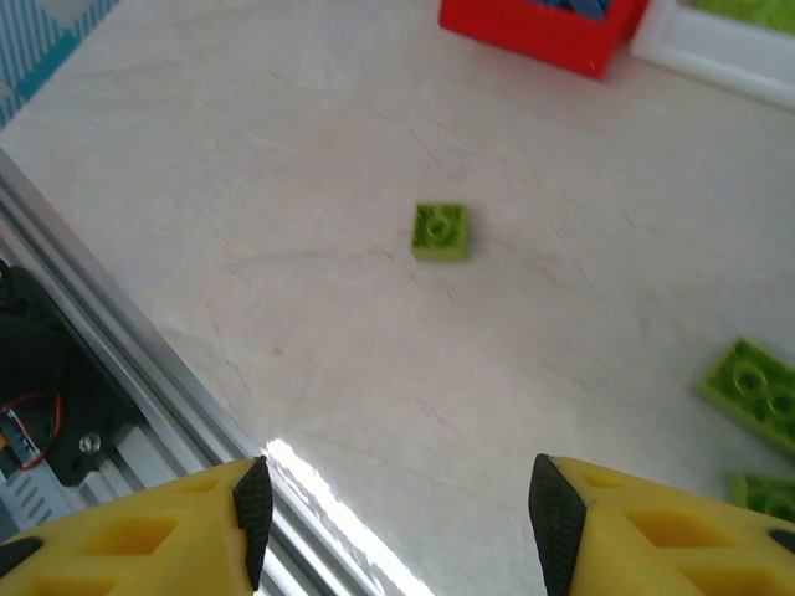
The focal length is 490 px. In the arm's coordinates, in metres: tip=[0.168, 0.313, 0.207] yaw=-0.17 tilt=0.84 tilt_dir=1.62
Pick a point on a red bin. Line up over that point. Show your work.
Red bin: pixel (550, 34)
Spot straight below the gripper: (485, 480)
Offset right in the picture: about 0.064 m
Offset up in the picture: about 0.253 m
Picture right, in the arm's axes = (cos(yaw), sin(yaw)) = (cos(-0.17), sin(-0.17)) = (0.986, -0.169)
Picture up, in the arm's axes = (-sin(yaw), cos(yaw)) = (0.169, 0.986)
Move = offset right * picture right + offset up * picture up = 0.064 * (0.986, -0.169) + 0.253 * (0.169, 0.986) = (0.106, 0.239) m
New position = tip + move = (0.168, 0.313) + (0.106, 0.239) = (0.274, 0.552) m
Length of the move = sqrt(0.106^2 + 0.239^2) = 0.261 m
Lined up before the move (within 0.02 m)? 0.261 >= 0.02, so no
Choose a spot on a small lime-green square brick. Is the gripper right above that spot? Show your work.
Small lime-green square brick: pixel (440, 239)
Spot straight below the gripper: (485, 480)
Offset right in the picture: about -0.013 m
Offset up in the picture: about 0.138 m
Picture right, in the arm's axes = (cos(yaw), sin(yaw)) = (cos(-0.17), sin(-0.17)) = (0.986, -0.169)
Picture up, in the arm's axes = (-sin(yaw), cos(yaw)) = (0.169, 0.986)
Move = offset right * picture right + offset up * picture up = -0.013 * (0.986, -0.169) + 0.138 * (0.169, 0.986) = (0.011, 0.138) m
New position = tip + move = (0.168, 0.313) + (0.011, 0.138) = (0.179, 0.451) m
Length of the move = sqrt(0.011^2 + 0.138^2) = 0.138 m
Lined up (within 0.02 m)? 0.138 >= 0.02, so no
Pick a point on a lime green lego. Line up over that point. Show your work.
Lime green lego: pixel (752, 385)
Spot straight below the gripper: (485, 480)
Offset right in the picture: about 0.132 m
Offset up in the picture: about 0.040 m
Picture right, in the arm's axes = (cos(yaw), sin(yaw)) = (cos(-0.17), sin(-0.17)) = (0.986, -0.169)
Picture up, in the arm's axes = (-sin(yaw), cos(yaw)) = (0.169, 0.986)
Move = offset right * picture right + offset up * picture up = 0.132 * (0.986, -0.169) + 0.040 * (0.169, 0.986) = (0.137, 0.017) m
New position = tip + move = (0.168, 0.313) + (0.137, 0.017) = (0.305, 0.330) m
Length of the move = sqrt(0.137^2 + 0.017^2) = 0.138 m
Lined up before the move (within 0.02 m)? 0.138 >= 0.02, so no
